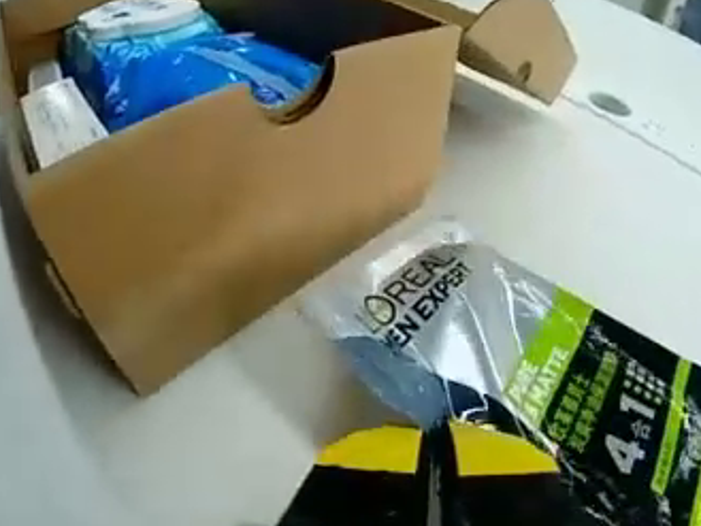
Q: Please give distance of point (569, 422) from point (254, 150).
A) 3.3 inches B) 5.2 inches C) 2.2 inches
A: B) 5.2 inches
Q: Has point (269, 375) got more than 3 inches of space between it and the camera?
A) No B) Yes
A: B) Yes
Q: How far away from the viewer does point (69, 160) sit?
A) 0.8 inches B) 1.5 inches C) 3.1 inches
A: C) 3.1 inches
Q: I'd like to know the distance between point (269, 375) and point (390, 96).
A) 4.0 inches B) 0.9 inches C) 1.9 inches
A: A) 4.0 inches
